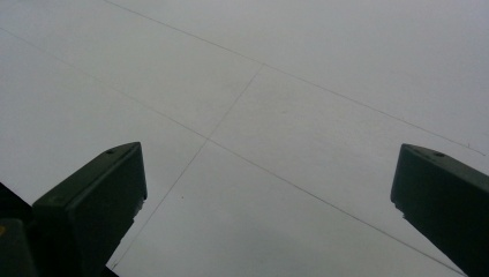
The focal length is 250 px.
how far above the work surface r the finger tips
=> About 76 mm.
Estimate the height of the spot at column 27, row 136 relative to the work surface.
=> About 0 mm.
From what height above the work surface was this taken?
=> About 179 mm.
